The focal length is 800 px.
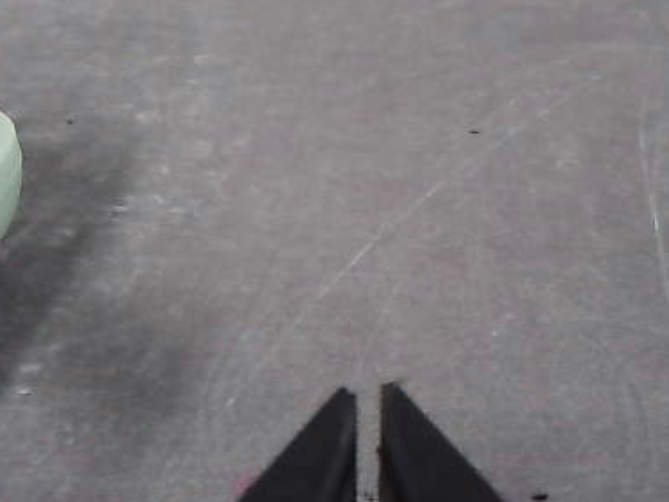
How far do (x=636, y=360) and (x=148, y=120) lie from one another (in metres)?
0.28

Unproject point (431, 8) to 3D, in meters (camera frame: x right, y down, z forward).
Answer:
(0.074, -0.186, 0.606)

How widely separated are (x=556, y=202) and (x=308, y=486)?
319 mm

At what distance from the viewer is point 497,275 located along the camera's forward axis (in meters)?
0.34

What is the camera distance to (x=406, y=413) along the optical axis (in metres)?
0.11

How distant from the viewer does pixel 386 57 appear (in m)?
0.53

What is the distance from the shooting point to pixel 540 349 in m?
0.30

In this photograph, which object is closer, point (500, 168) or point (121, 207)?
point (121, 207)

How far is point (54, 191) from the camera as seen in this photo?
0.39 metres

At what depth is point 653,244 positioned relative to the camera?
35.8 cm

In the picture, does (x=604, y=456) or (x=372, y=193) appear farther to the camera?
(x=372, y=193)

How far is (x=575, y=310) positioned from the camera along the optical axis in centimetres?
32.2

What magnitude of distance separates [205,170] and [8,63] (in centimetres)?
18.6

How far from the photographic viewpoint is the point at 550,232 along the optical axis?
36.5cm

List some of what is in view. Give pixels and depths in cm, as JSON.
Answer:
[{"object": "table", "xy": [493, 153], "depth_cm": 42.3}]

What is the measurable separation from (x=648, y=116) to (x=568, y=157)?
0.254 feet

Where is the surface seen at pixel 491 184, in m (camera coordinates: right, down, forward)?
(0.079, -0.034, 0.399)

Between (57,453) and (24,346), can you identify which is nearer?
(57,453)
